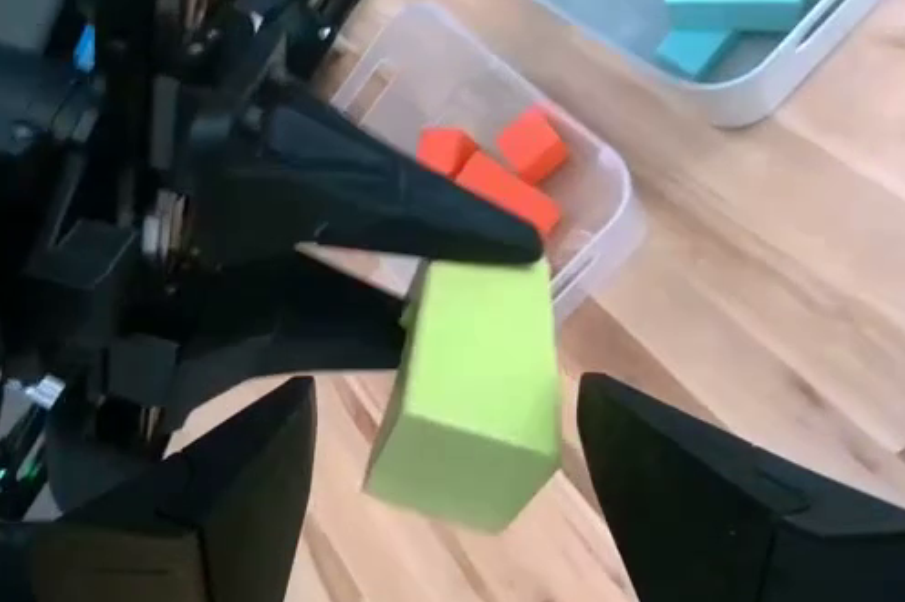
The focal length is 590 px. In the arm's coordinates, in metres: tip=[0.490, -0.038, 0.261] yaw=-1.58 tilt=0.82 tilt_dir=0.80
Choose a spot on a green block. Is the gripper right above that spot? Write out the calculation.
Green block: pixel (466, 456)
Spot straight below the gripper: (456, 397)
Error right in the image: about 0.003 m
Error up in the image: about -0.010 m
Image right, in the arm's axes = (cos(yaw), sin(yaw)) = (cos(-1.58), sin(-1.58)) = (-0.009, -1.000)
Image up, in the arm's axes = (-sin(yaw), cos(yaw)) = (1.000, -0.009)
Move = error right * image right + error up * image up = 0.003 * (-0.009, -1.000) + (-0.010) * (1.000, -0.009) = (-0.010, -0.003) m
Goal = tip + move = (0.490, -0.038) + (-0.010, -0.003) = (0.480, -0.041) m
Distance to move = sqrt((-0.010)^2 + (-0.003)^2) = 0.010 m
Lined up (within 0.02 m)? 0.010 < 0.02, so yes
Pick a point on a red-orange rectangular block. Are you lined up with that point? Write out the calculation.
Red-orange rectangular block: pixel (486, 177)
Spot straight below the gripper: (456, 397)
Error right in the image: about -0.112 m (measured in the arm's xy plane; from this camera angle, the point appears right of the landing spot)
Error up in the image: about 0.136 m
Image right, in the arm's axes = (cos(yaw), sin(yaw)) = (cos(-1.58), sin(-1.58)) = (-0.009, -1.000)
Image up, in the arm's axes = (-sin(yaw), cos(yaw)) = (1.000, -0.009)
Move = error right * image right + error up * image up = -0.112 * (-0.009, -1.000) + 0.136 * (1.000, -0.009) = (0.137, 0.111) m
Goal = tip + move = (0.490, -0.038) + (0.137, 0.111) = (0.627, 0.073) m
Distance to move = sqrt(0.137^2 + 0.111^2) = 0.176 m
Lined up (within 0.02 m)? 0.176 >= 0.02, so no
